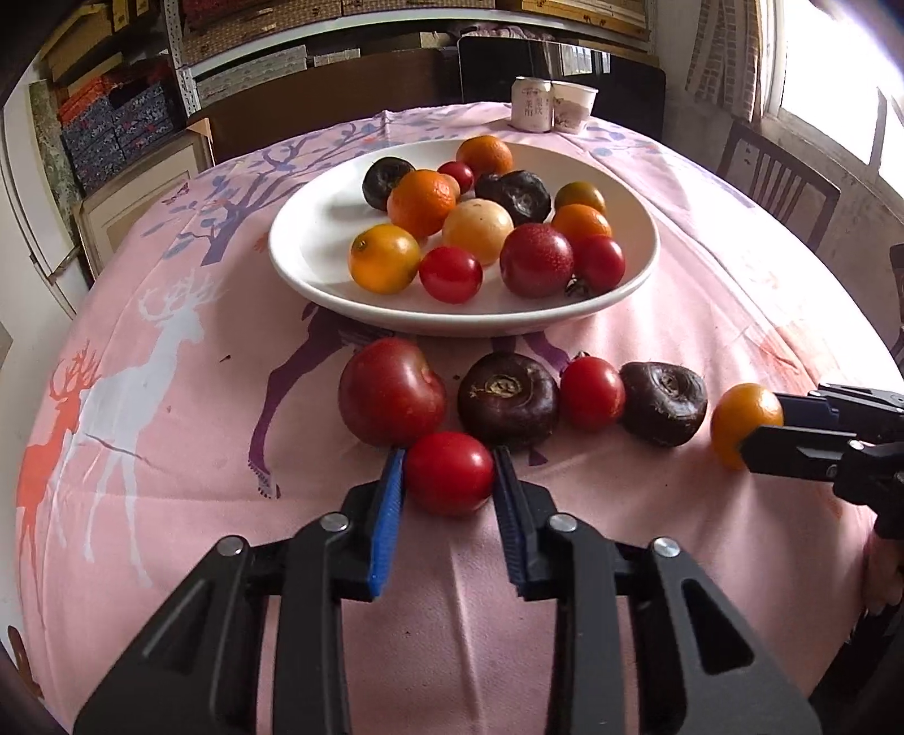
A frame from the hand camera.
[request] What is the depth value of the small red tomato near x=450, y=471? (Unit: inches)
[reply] 4.2 inches.
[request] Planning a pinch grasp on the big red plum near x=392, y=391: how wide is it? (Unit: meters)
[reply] 0.037 meters.
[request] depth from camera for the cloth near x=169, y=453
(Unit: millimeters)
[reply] 134 millimeters.
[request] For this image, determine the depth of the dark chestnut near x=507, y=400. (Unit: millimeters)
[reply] 129 millimeters.
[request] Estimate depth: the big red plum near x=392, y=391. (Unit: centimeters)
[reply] 11.5 centimeters.
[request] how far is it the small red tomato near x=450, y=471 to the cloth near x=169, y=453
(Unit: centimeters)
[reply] 14.8 centimeters.
